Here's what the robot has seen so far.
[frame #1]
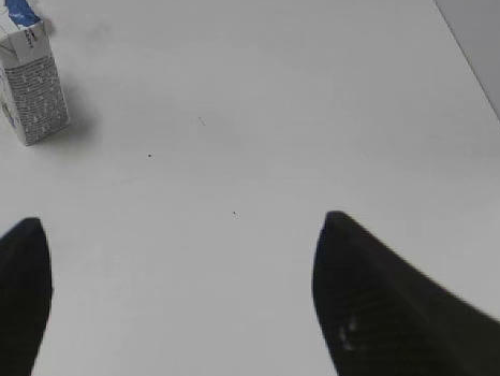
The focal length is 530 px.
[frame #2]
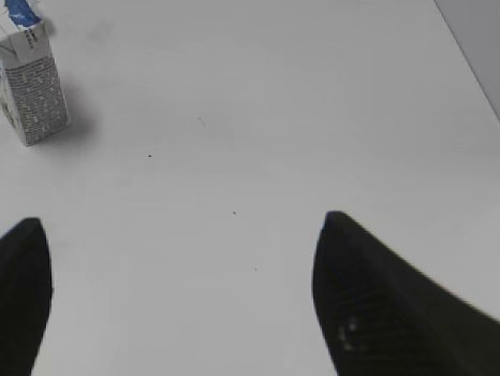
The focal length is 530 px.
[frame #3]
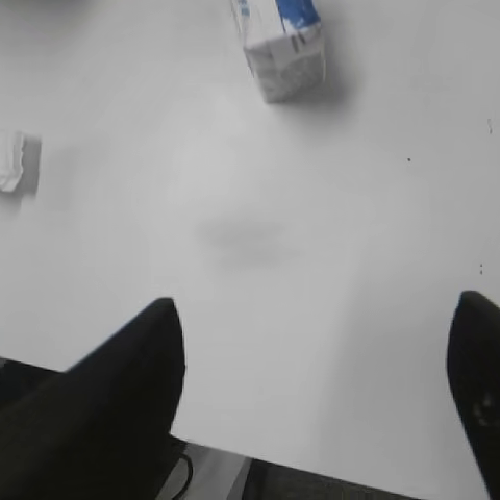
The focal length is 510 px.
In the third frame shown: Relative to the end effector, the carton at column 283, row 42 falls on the left.
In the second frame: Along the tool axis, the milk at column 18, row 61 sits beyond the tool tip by 23.8 cm.
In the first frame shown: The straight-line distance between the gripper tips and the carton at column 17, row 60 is 26.0 cm.
